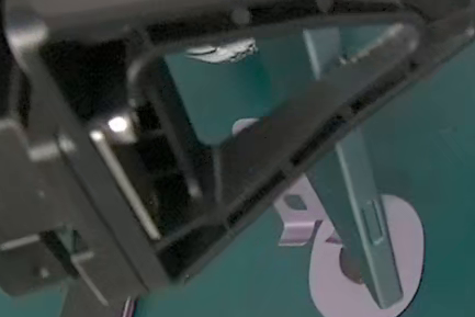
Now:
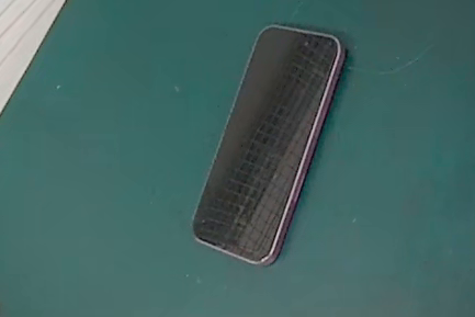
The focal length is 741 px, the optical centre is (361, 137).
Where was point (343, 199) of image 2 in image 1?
out of view
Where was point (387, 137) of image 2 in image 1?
hidden
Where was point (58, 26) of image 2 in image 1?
out of view
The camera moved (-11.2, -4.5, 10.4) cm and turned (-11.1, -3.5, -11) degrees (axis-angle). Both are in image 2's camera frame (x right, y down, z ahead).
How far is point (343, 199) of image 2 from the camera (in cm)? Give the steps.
In image 1: out of view, so can't triangulate
Depth: about 45.9 cm
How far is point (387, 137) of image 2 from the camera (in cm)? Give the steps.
In image 1: hidden, so can't triangulate
Depth: about 45.8 cm
